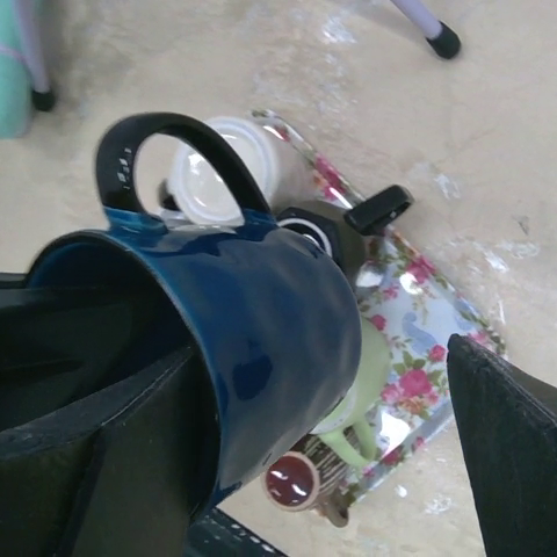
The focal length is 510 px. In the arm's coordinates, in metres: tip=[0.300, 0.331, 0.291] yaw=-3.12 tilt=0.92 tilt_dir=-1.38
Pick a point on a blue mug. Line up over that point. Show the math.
Blue mug: pixel (258, 306)
Spot straight below the gripper: (351, 365)
Gap right in the image ≈ -0.017 m
Gap up in the image ≈ 0.019 m
Image right, in the arm's axes = (cos(yaw), sin(yaw)) = (cos(-3.12), sin(-3.12)) = (-1.000, -0.022)
Image up, in the arm's axes = (-sin(yaw), cos(yaw)) = (0.022, -1.000)
Move = gap right * image right + gap up * image up = -0.017 * (-1.000, -0.022) + 0.019 * (0.022, -1.000) = (0.017, -0.019) m
New position = tip + move = (0.300, 0.331) + (0.017, -0.019) = (0.317, 0.312) m
Distance to move = sqrt(0.017^2 + (-0.019)^2) = 0.025 m
Lined up to begin with (within 0.02 m)? 0.025 >= 0.02, so no
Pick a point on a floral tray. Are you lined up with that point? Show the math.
Floral tray: pixel (416, 308)
Spot straight below the gripper: (351, 365)
Gap right in the image ≈ 0.010 m
Gap up in the image ≈ 0.030 m
Image right, in the arm's axes = (cos(yaw), sin(yaw)) = (cos(-3.12), sin(-3.12)) = (-1.000, -0.022)
Image up, in the arm's axes = (-sin(yaw), cos(yaw)) = (0.022, -1.000)
Move = gap right * image right + gap up * image up = 0.010 * (-1.000, -0.022) + 0.030 * (0.022, -1.000) = (-0.009, -0.030) m
New position = tip + move = (0.300, 0.331) + (-0.009, -0.030) = (0.291, 0.301) m
Distance to move = sqrt((-0.009)^2 + (-0.030)^2) = 0.031 m
Lined up (within 0.02 m)? 0.031 >= 0.02, so no
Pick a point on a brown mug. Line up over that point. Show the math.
Brown mug: pixel (302, 478)
Spot straight below the gripper: (351, 365)
Gap right in the image ≈ -0.063 m
Gap up in the image ≈ -0.088 m
Image right, in the arm's axes = (cos(yaw), sin(yaw)) = (cos(-3.12), sin(-3.12)) = (-1.000, -0.022)
Image up, in the arm's axes = (-sin(yaw), cos(yaw)) = (0.022, -1.000)
Move = gap right * image right + gap up * image up = -0.063 * (-1.000, -0.022) + (-0.088) * (0.022, -1.000) = (0.061, 0.089) m
New position = tip + move = (0.300, 0.331) + (0.061, 0.089) = (0.361, 0.420) m
Distance to move = sqrt(0.061^2 + 0.089^2) = 0.108 m
Lined up to begin with (within 0.02 m)? 0.108 >= 0.02, so no
